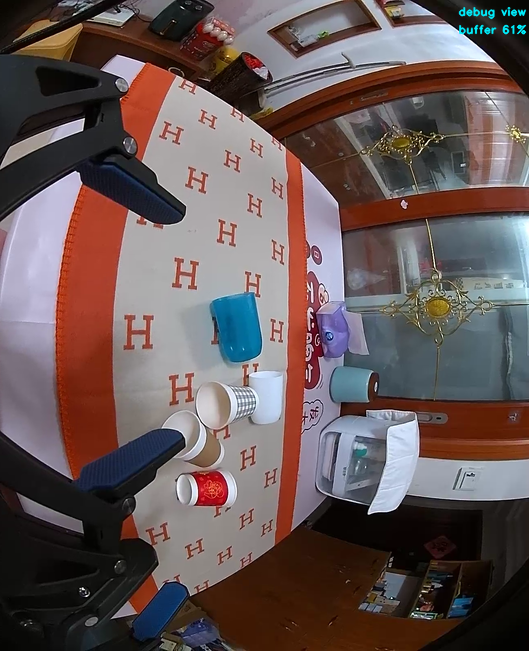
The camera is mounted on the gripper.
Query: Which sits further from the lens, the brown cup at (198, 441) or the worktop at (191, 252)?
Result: the worktop
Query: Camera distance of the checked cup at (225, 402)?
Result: 35.5 cm
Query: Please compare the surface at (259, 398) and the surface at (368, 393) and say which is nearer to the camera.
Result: the surface at (259, 398)
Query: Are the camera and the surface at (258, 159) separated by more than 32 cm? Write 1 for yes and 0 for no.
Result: 1
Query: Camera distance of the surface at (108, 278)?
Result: 27.7 cm
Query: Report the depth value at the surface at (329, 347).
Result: 65.8 cm
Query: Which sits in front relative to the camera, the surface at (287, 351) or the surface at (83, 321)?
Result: the surface at (83, 321)
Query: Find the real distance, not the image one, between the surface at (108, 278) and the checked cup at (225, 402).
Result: 23.9 cm
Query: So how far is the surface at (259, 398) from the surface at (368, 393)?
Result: 39.5 cm
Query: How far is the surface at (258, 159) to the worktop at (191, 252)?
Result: 32.2 cm
